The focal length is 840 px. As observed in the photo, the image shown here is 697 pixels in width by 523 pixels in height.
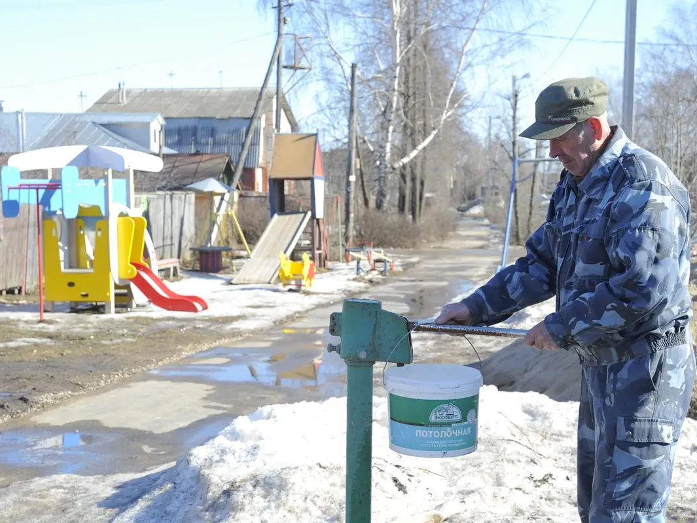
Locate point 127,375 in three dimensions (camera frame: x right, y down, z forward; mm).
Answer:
(-2256, 1161, 8510)

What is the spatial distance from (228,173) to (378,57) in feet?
42.0

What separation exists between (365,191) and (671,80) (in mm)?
12791

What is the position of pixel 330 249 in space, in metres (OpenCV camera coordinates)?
(-0.55, -0.37, 25.89)

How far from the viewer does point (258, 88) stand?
53.4 meters

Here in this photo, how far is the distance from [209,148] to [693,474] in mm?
45444

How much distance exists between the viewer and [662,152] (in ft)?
52.6

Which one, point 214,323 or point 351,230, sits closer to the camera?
point 214,323

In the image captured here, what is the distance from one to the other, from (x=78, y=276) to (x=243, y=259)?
11085 mm

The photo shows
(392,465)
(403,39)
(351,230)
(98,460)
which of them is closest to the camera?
(392,465)

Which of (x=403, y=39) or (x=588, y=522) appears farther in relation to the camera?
(x=403, y=39)

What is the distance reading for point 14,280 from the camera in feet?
48.0

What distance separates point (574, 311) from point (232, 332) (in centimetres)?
912

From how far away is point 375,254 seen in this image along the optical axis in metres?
22.6

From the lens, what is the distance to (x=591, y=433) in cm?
282

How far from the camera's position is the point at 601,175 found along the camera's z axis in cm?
272

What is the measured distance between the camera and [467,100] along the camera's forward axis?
32934 millimetres

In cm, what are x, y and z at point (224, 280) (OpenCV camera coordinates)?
(-267, 41, 1795)

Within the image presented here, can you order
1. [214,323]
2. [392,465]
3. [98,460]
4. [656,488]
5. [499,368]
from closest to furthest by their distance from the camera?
1. [656,488]
2. [392,465]
3. [98,460]
4. [499,368]
5. [214,323]

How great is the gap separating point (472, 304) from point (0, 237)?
13.0 m

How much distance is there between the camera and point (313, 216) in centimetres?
2087

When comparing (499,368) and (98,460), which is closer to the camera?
(98,460)

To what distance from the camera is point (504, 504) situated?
401 cm
